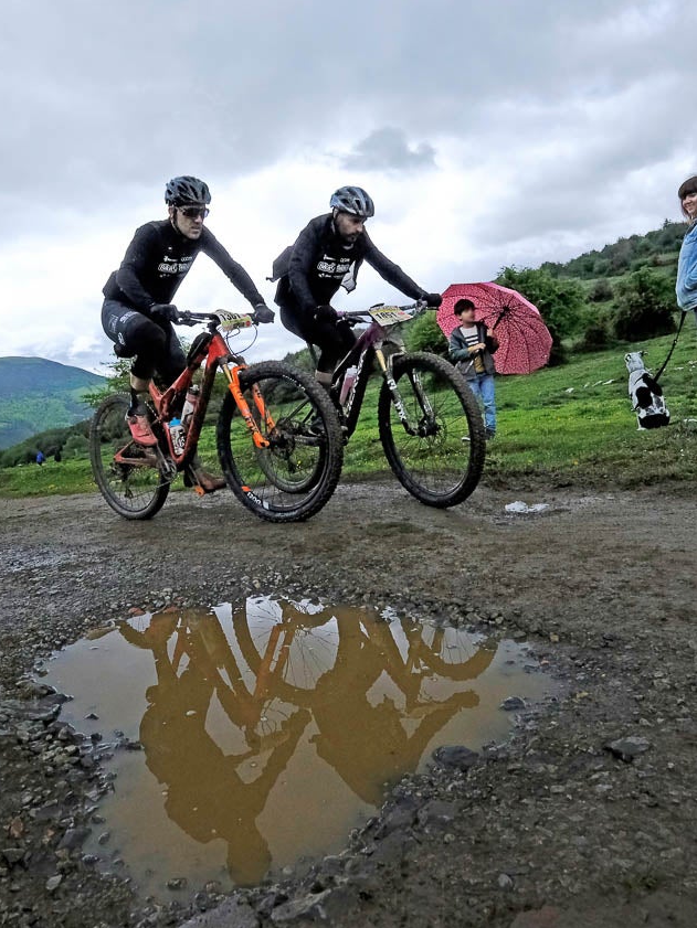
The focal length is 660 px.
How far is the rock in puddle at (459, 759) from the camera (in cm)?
187.0
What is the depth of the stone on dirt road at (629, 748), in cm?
178.7
